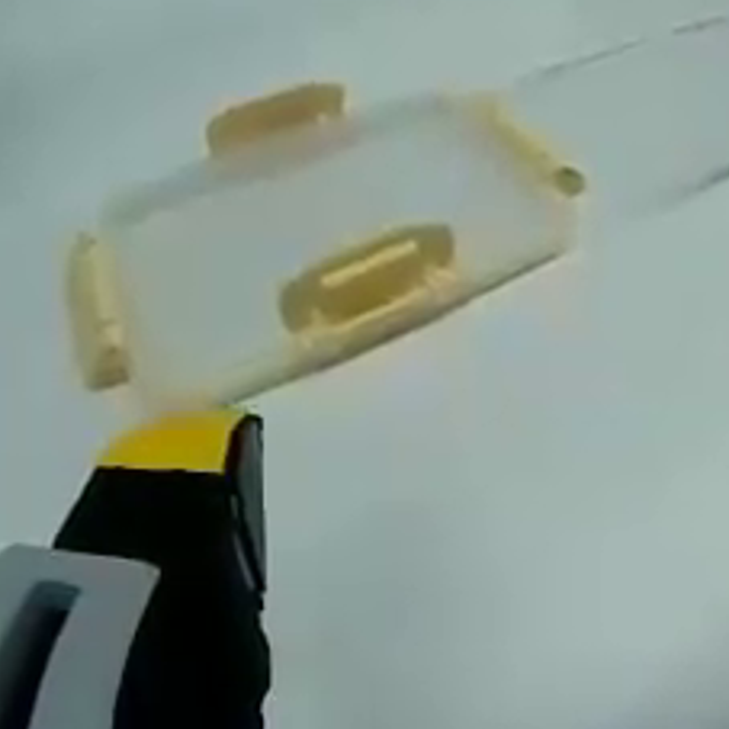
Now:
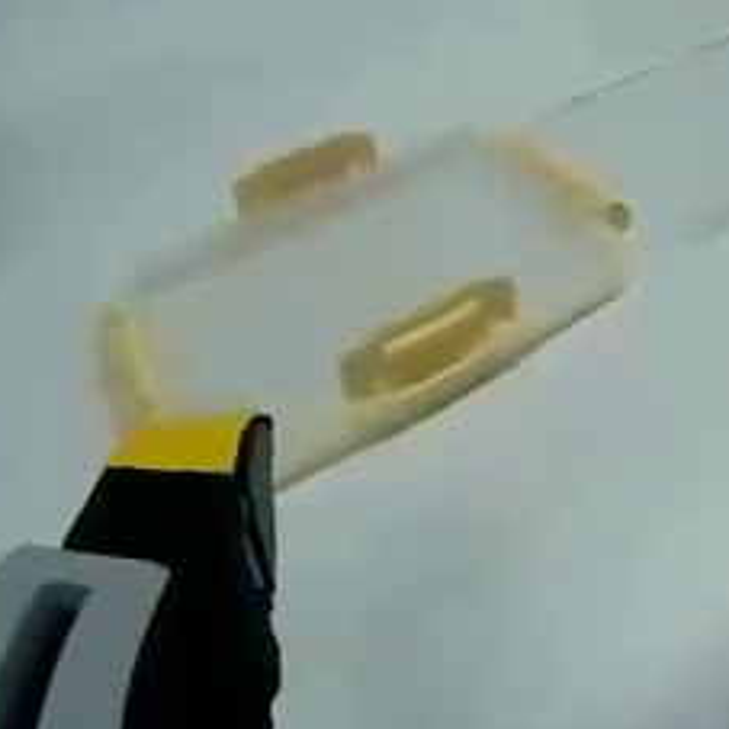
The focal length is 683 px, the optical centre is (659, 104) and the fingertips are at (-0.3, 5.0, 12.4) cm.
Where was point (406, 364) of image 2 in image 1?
[342, 298]
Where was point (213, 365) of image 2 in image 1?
[170, 290]
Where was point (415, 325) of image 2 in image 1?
[352, 261]
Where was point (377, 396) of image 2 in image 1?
[313, 328]
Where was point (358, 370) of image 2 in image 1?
[295, 301]
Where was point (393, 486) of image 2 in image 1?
[321, 415]
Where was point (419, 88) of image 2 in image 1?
[405, 52]
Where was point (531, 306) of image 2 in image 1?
[470, 256]
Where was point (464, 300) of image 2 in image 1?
[400, 241]
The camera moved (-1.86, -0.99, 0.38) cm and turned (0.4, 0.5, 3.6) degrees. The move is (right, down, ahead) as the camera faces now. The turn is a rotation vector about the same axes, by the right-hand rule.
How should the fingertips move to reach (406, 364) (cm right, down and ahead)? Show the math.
Same point in image 1: (342, 298)
Lens distortion: too large to triangulate
Estimated depth ≈ 17.4 cm
Right of the camera ≈ -7.2 cm
Down from the camera ≈ 7.4 cm
From the fingertips = (right, down, depth) − fingertips = (-7.2, 7.4, 17.4) − (-0.3, 5.0, 12.4) = (-6.9, 2.4, 5.0) cm
Would closing now pinch that exact spot? no
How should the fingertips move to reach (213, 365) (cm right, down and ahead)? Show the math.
Same point in image 1: (170, 290)
Lens distortion: too large to triangulate
Estimated depth ≈ 18.2 cm
Right of the camera ≈ -15.1 cm
Down from the camera ≈ 8.8 cm
From the fingertips = (right, down, depth) − fingertips = (-15.1, 8.8, 18.2) − (-0.3, 5.0, 12.4) = (-14.8, 3.8, 5.8) cm
Would closing now pinch that exact spot? no
